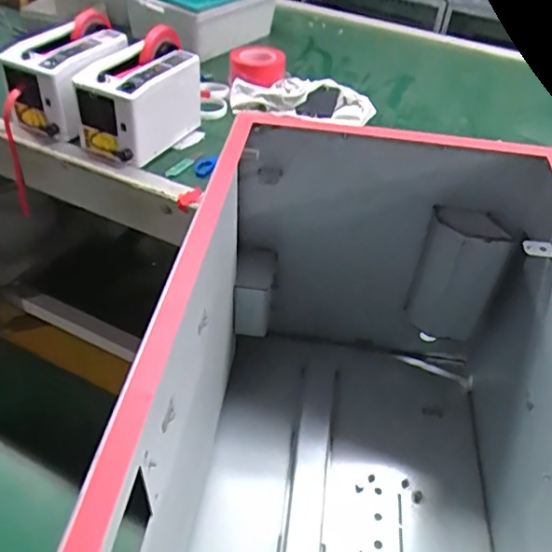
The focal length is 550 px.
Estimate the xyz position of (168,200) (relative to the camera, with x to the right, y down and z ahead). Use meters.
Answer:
(-0.186, -0.129, 0.949)

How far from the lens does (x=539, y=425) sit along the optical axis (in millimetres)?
479

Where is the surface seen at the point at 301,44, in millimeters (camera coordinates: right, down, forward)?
(64, -579, 1378)

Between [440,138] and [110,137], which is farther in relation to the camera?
[110,137]

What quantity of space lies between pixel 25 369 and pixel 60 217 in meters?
0.555

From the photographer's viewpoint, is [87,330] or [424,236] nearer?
[424,236]

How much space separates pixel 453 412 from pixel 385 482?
0.401ft

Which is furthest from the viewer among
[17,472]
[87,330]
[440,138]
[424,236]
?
[87,330]

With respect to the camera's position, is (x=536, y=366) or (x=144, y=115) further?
(x=144, y=115)

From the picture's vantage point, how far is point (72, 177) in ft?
3.259

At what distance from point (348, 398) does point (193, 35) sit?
3.078 feet

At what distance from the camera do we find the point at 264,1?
1.261 metres

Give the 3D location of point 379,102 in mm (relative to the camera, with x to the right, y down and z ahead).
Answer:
(219, -367, 1161)

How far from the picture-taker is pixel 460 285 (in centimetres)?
58.7

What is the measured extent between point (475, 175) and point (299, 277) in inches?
9.02

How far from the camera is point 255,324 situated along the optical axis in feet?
2.065

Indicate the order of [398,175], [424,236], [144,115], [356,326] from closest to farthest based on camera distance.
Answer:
[398,175] < [424,236] < [356,326] < [144,115]

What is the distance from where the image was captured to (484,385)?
2.088ft

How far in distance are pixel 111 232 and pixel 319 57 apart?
778 mm

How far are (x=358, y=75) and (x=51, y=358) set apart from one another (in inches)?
48.44

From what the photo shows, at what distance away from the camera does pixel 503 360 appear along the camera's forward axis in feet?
1.939

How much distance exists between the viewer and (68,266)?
1722 mm

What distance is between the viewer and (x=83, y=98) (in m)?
0.917
